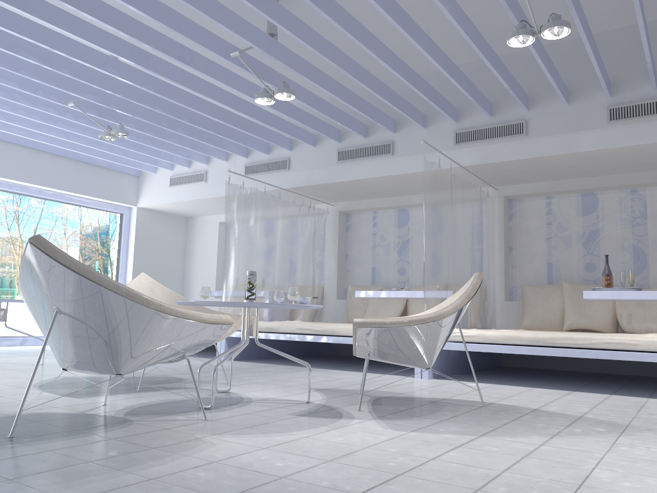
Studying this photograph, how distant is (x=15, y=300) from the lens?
442 centimetres

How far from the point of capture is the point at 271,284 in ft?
21.2

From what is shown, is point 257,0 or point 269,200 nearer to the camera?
point 257,0

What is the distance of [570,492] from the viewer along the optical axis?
5.31ft

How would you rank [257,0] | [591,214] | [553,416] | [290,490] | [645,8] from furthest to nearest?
[591,214] > [645,8] > [257,0] > [553,416] > [290,490]

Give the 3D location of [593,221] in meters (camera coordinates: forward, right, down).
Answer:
(6.06, 2.82, -0.26)

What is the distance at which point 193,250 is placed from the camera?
9068 mm

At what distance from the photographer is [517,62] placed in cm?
549

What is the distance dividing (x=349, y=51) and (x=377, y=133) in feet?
3.26

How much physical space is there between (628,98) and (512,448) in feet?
12.9

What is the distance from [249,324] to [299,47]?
337cm

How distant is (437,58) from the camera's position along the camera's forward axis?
4.43 m

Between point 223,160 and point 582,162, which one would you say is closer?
point 582,162

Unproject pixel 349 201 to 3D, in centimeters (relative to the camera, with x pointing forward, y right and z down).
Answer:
(755, 29, -59)

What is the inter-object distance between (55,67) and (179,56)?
112cm

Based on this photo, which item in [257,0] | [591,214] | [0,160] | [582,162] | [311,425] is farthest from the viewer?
[0,160]

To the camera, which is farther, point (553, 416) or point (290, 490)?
point (553, 416)

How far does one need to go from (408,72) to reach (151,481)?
4.03 m

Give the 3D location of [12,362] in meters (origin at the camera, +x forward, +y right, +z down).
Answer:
(4.94, -2.74, 1.01)

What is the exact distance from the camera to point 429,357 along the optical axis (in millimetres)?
3010

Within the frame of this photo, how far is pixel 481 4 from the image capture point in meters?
4.72

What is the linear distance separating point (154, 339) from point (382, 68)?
4497mm

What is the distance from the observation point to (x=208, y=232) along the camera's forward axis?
8933mm
